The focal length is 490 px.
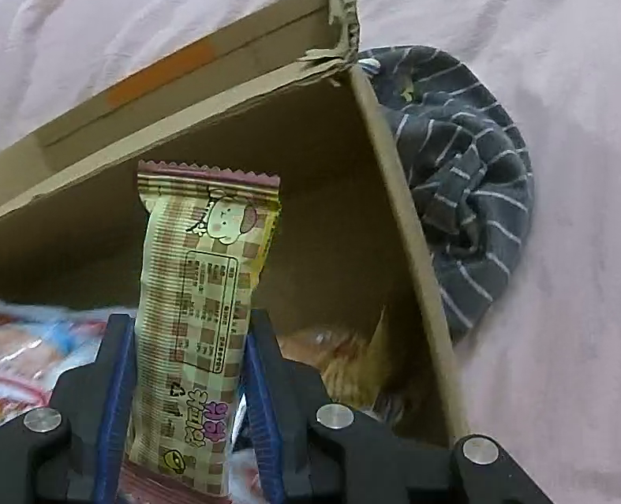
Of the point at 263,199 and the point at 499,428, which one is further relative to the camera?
the point at 499,428

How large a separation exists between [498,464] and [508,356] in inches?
7.12

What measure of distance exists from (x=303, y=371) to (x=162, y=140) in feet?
0.407

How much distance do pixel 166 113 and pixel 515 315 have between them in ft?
0.939

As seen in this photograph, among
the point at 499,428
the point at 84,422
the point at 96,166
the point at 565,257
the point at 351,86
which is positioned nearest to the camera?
the point at 84,422

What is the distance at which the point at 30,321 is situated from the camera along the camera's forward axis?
23.8 cm

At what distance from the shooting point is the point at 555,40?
308 millimetres

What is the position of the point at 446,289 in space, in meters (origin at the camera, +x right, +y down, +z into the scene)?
(0.072, 0.020, 0.248)

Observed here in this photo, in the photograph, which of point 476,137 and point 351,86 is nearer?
point 351,86

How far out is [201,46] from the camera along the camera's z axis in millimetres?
335

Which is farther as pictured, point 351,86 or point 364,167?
point 364,167

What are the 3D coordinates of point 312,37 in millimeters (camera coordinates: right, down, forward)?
(7, -150, 322)

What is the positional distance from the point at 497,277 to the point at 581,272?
0.179ft

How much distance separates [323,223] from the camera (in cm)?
26.6

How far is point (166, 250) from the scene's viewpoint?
11.5 centimetres

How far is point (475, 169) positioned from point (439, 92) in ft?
0.196

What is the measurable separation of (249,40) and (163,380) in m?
0.284

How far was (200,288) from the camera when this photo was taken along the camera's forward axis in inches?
4.46

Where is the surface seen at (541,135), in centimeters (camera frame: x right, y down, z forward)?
(15.3, -6.9, 28.4)

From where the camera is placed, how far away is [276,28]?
1.060 feet

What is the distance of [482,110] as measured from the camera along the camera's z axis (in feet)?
0.899

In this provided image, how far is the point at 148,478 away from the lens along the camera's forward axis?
119 millimetres

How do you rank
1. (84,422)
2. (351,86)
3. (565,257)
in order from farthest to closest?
(565,257) → (351,86) → (84,422)
